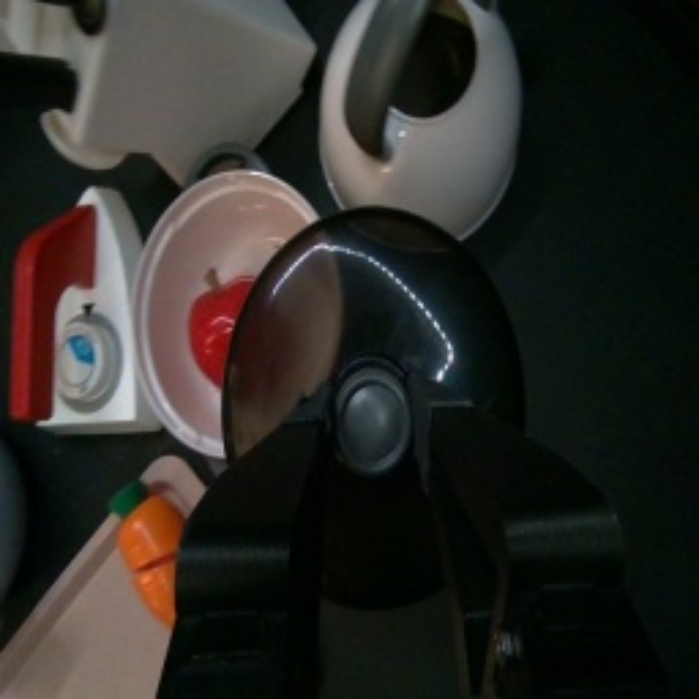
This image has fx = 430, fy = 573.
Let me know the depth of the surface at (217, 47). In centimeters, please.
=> 21.5 centimeters.
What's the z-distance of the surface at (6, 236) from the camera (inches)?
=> 12.0 inches.
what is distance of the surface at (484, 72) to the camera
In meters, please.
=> 0.211 meters.
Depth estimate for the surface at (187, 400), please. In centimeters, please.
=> 24.0 centimeters.
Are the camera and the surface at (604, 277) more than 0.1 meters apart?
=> Yes.
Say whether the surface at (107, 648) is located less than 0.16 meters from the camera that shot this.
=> No.
